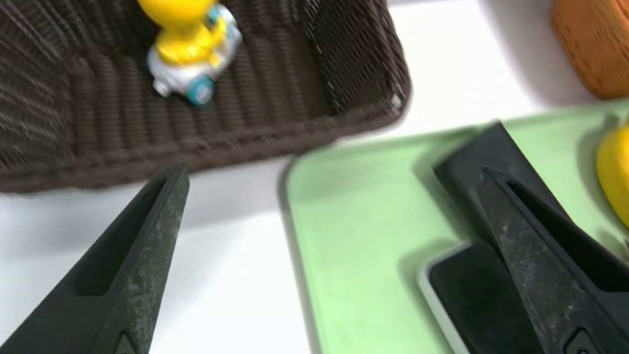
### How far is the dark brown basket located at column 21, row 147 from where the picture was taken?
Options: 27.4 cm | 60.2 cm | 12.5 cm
27.4 cm

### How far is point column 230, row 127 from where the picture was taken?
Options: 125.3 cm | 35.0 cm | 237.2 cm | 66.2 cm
35.0 cm

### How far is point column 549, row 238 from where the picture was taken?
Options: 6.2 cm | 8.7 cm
8.7 cm

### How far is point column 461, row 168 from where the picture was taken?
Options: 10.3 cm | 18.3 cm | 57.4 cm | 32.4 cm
32.4 cm

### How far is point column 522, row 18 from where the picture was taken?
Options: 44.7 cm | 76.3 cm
44.7 cm

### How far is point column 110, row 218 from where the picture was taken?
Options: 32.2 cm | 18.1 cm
32.2 cm

